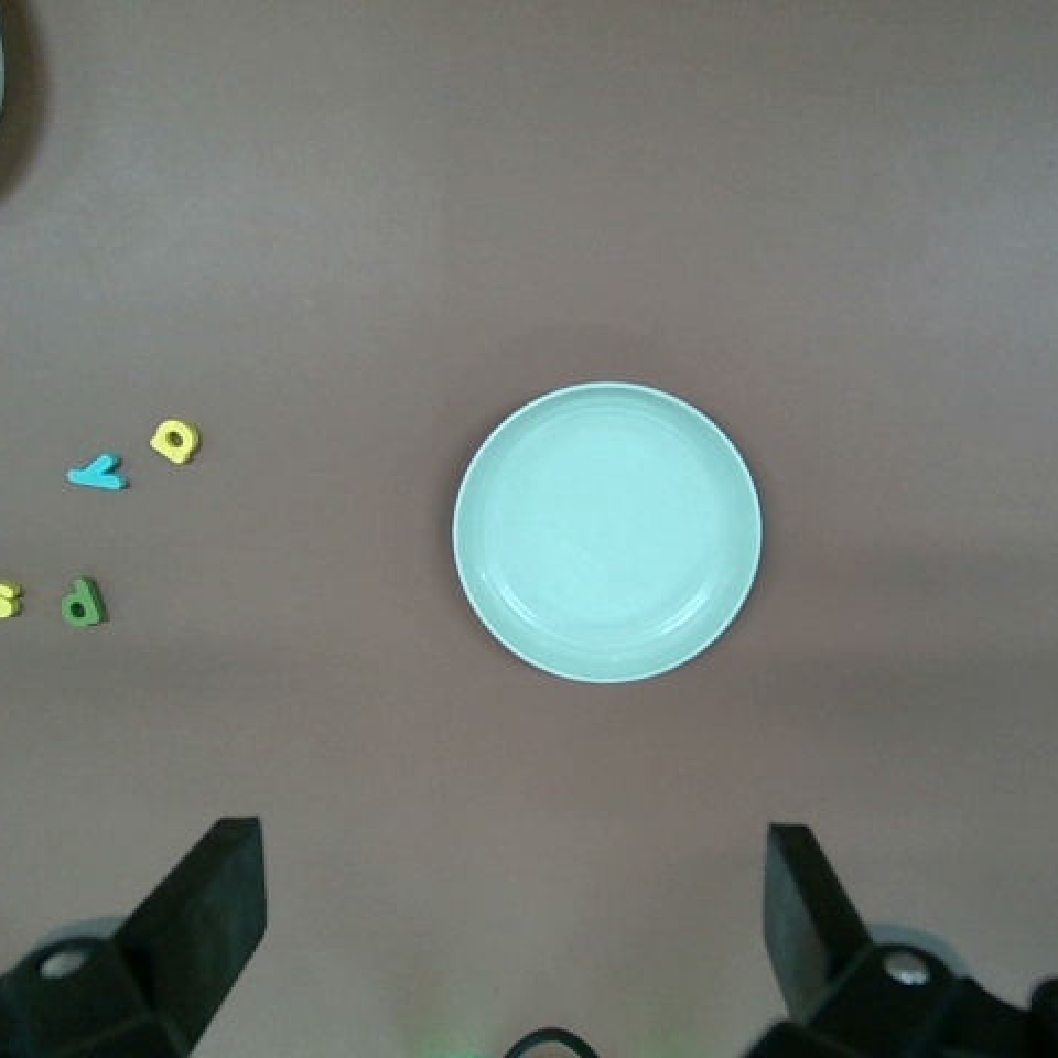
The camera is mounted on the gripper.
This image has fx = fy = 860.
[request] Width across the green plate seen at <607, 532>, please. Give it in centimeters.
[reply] It's about 19.9 cm across.
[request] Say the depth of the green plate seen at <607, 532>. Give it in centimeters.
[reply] Roughly 57.0 cm from the viewpoint.
